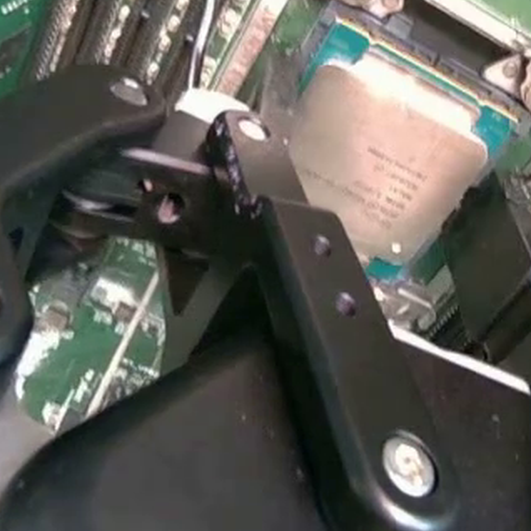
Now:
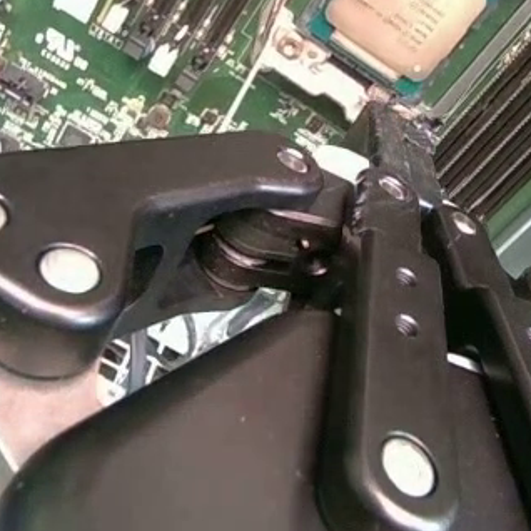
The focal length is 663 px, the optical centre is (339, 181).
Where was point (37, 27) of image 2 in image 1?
out of view
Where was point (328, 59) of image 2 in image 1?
hidden
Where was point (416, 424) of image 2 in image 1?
on the gripper
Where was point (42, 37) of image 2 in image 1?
out of view
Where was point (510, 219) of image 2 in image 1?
out of view
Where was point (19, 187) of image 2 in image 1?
on the gripper
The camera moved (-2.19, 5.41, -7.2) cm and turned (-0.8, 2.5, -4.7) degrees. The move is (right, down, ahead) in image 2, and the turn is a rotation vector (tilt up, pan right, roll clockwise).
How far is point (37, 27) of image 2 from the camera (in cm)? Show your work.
Same point in image 1: out of view, so can't triangulate
Estimated depth ≈ 24.1 cm
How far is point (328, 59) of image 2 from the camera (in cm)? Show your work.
Same point in image 1: hidden, so can't triangulate
Estimated depth ≈ 23.6 cm
